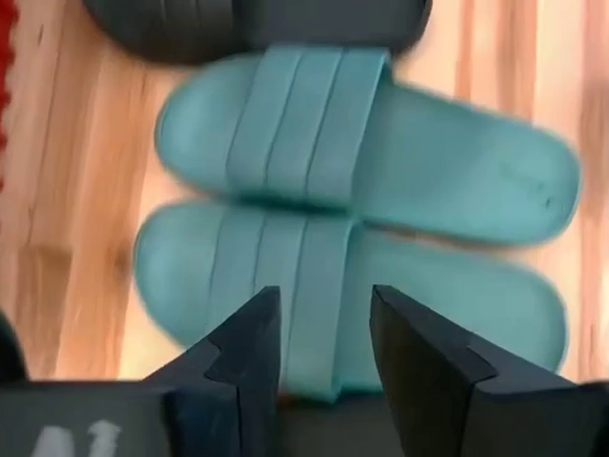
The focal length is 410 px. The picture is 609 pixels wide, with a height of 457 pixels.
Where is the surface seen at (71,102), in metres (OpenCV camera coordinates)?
(-0.168, -0.091, 0.290)

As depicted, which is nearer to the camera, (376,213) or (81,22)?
(376,213)

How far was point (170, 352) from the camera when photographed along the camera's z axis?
10.60 inches

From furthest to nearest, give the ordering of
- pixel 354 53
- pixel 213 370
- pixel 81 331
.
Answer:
pixel 81 331, pixel 354 53, pixel 213 370

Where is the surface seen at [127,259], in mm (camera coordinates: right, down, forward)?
(-121, 21, 276)

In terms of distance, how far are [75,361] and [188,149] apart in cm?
16.1

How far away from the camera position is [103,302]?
0.895ft

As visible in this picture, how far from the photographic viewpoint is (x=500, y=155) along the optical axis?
0.857 ft

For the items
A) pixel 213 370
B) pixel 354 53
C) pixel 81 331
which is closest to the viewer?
pixel 213 370

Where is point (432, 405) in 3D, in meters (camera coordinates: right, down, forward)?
(0.022, 0.030, 0.071)

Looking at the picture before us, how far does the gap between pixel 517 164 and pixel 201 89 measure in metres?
0.21

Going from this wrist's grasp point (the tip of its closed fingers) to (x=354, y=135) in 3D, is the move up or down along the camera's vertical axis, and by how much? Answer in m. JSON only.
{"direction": "up", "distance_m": 0.069}

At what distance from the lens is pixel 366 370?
239 mm

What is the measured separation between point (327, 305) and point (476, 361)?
14.4 centimetres

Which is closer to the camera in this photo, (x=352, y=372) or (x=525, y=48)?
(x=352, y=372)

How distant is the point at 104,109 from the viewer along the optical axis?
0.29m

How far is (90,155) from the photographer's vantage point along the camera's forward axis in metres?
0.28

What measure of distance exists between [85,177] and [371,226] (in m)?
0.20

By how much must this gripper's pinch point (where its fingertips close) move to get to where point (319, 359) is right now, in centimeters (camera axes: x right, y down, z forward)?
(0.1, 4.6, 9.8)

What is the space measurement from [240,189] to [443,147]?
0.426 ft

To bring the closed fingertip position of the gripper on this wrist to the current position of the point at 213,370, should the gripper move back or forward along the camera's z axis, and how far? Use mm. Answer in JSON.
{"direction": "back", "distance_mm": 49}

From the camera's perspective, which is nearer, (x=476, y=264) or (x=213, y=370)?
(x=213, y=370)

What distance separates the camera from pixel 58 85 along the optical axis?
291 millimetres

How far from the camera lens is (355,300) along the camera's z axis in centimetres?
24.6

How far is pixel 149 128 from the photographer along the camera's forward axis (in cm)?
28.8

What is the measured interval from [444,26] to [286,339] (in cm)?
24.4

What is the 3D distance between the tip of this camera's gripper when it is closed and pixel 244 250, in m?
0.12
